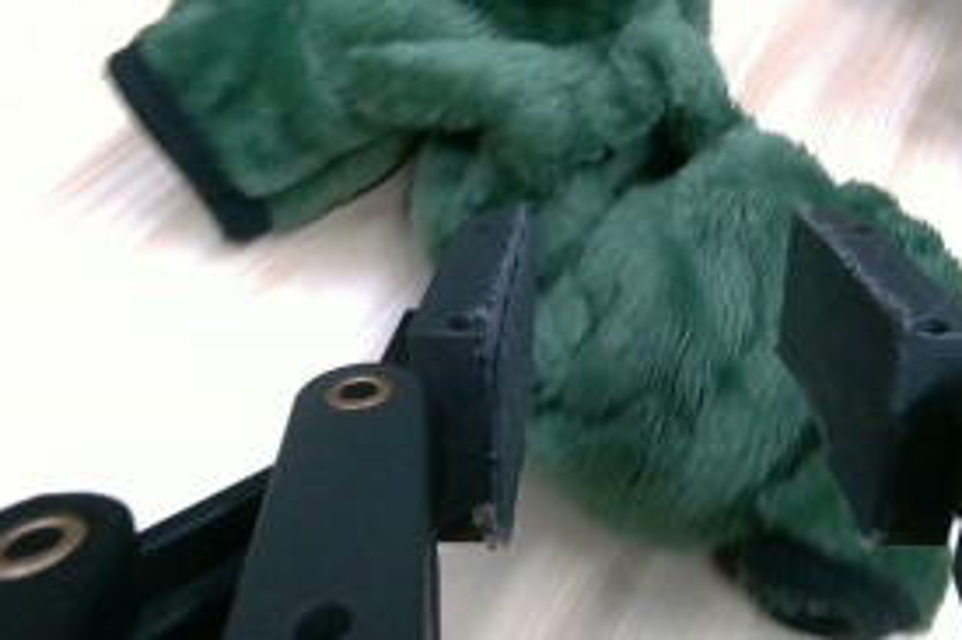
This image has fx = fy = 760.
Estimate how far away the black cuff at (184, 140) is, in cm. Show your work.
True span ≈ 5.0 cm
Edge pixels: (117, 52), (257, 236)
Span in pixels = √((257 - 117)² + (236 - 52)²) = 231 px
Depth = focal length · true span / span in pixels = 760 · 5.0 / 231 = 16.5 cm
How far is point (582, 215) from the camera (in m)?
0.161
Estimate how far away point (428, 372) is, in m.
0.075
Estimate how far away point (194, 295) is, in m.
0.180
